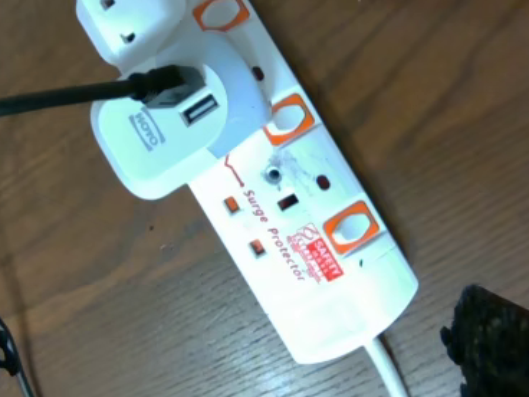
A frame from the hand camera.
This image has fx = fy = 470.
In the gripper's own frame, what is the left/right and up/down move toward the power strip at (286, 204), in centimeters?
You'd move 3.9 cm to the right and 2.8 cm down.

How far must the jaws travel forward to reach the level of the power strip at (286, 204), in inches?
I'd say 4.4 in.

